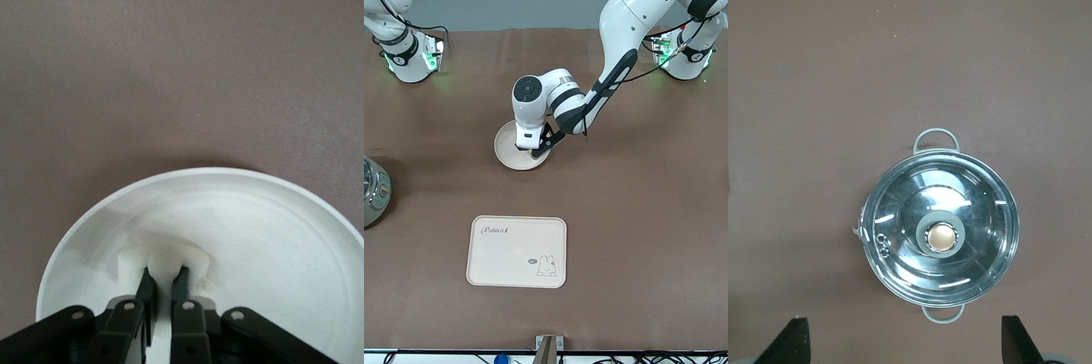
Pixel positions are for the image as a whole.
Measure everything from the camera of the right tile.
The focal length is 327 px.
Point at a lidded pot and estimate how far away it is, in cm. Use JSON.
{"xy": [943, 237], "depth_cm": 44.7}
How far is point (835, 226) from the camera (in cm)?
62.9
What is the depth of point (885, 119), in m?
0.613
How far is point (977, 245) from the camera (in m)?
0.570
